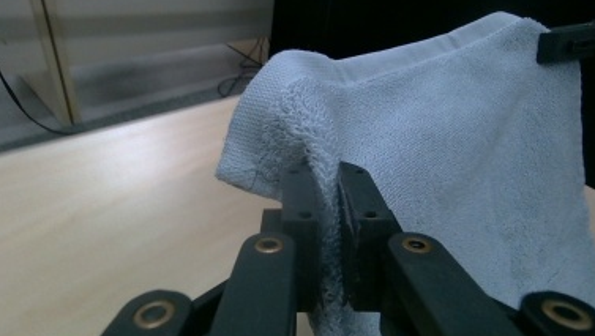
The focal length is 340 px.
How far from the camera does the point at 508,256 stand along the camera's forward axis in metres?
0.23

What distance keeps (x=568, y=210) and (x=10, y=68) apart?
4.860 ft

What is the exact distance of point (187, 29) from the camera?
1573 mm

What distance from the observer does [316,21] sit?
1.38 m

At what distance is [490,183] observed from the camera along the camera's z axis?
0.715 feet

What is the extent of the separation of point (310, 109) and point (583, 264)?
0.937 ft

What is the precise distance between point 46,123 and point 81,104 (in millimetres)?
188

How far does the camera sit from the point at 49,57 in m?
1.19

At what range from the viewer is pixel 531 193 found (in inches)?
9.46

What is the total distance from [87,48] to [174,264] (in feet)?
4.38

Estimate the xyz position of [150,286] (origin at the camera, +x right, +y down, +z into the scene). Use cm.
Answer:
(-11.1, 9.0, 25.6)

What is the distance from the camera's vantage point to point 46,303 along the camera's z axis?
23.1 centimetres

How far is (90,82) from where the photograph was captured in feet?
5.28

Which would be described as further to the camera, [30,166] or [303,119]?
[30,166]

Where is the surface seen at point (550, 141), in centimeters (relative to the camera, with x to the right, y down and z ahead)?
(18.4, -1.9, 25.1)

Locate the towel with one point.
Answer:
(444, 128)

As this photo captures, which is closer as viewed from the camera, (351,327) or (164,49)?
(351,327)

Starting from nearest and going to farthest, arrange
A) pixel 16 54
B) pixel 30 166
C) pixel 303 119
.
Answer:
pixel 303 119, pixel 30 166, pixel 16 54
